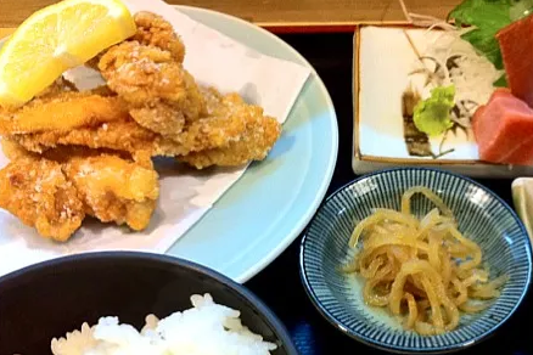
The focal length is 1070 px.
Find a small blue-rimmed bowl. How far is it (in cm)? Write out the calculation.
Location: (387, 195)
Edges: (302, 263), (528, 251)
Apparent size = √((528 - 302)² + (263 - 251)²) = 226 px
Physical size ≈ 9.2 cm
Distance from the camera = focal length · physical size / apparent size = 1070 · 9.2 / 226 = 43.6 cm
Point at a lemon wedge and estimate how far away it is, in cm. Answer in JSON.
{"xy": [56, 44], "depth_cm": 41.7}
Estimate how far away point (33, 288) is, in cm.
31.4
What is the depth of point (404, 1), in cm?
59.3
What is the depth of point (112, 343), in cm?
31.7
